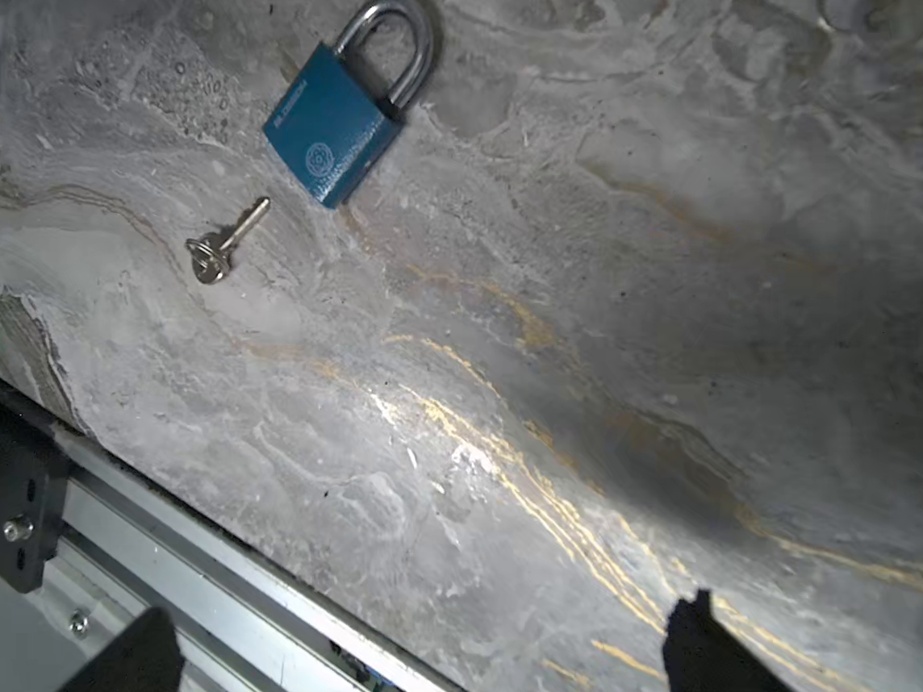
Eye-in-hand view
If air were blown at the small silver key at x=210, y=249 from the photo's middle outward, which way would the small silver key at x=210, y=249 be pushed, left or right?
left
Taking the top-left corner as the origin, which would have the maximum y pixel coordinate, the blue padlock or the small silver key at x=210, y=249?
the small silver key
